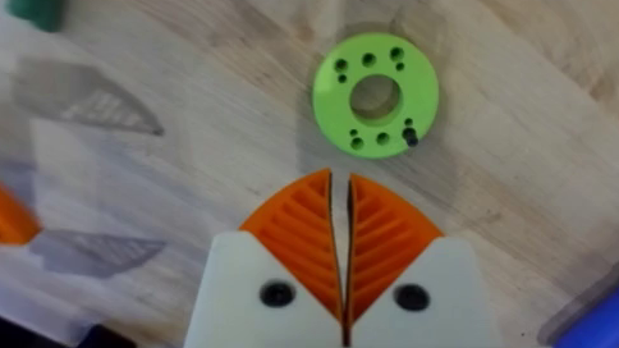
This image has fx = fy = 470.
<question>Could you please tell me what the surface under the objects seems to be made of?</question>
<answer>Light-coloured wood</answer>
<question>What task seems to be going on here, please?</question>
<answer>Possibly assembling a part with screws</answer>
<question>Please report the distance between the lens and the small black screw at (409, 138). Answer in a sentence.</question>
<answer>From the look of it, the small black screw at (409, 138) is 33.0 cm from the camera.</answer>
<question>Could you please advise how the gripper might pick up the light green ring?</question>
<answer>Open the fingers, line them up around the ring or across its rim, and close gently.</answer>
